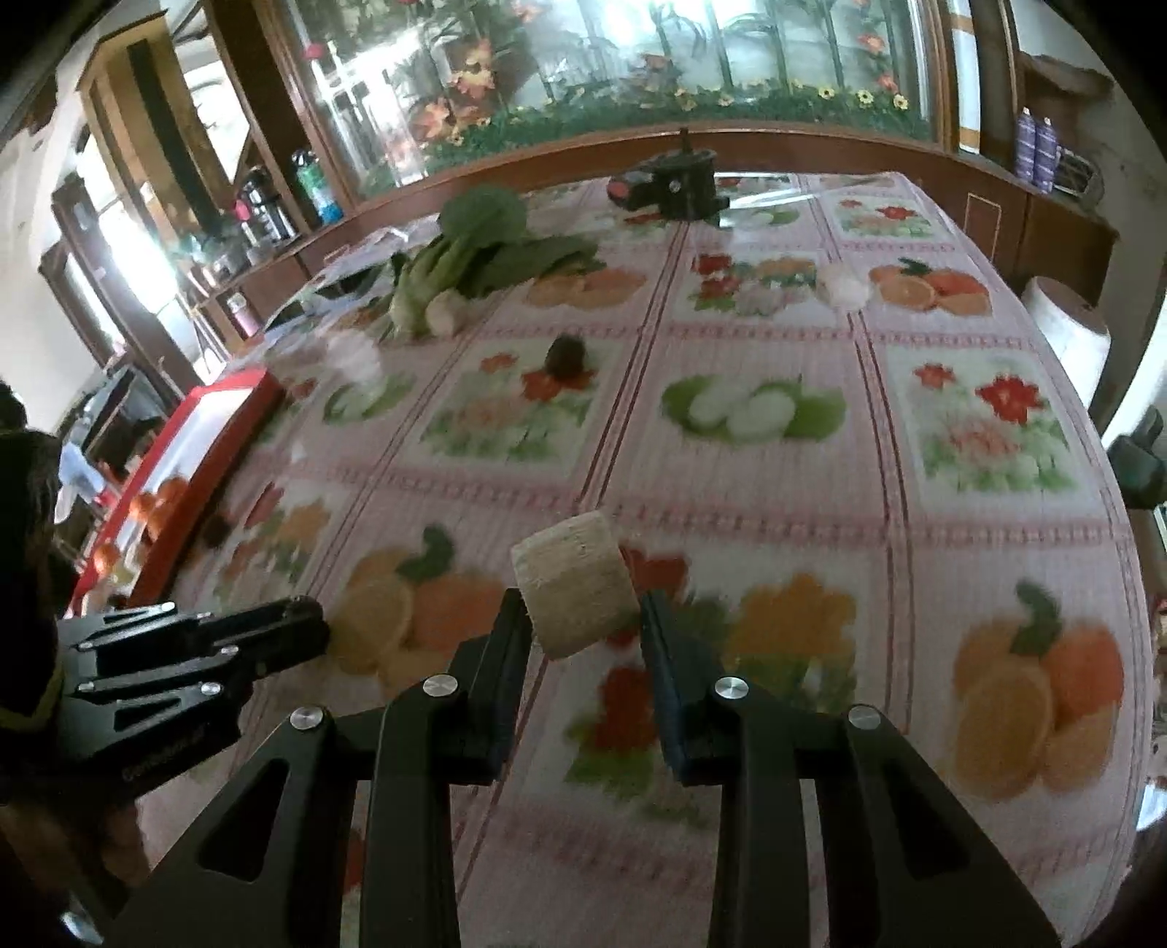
Operator: I need the width of the pale tan cut cylinder chunk. Roughly is fine.
Robot: roughly 29 mm
Operator: Depth to the pale tan cut cylinder chunk, please. Roughly is fine.
Robot: The depth is 114 mm.
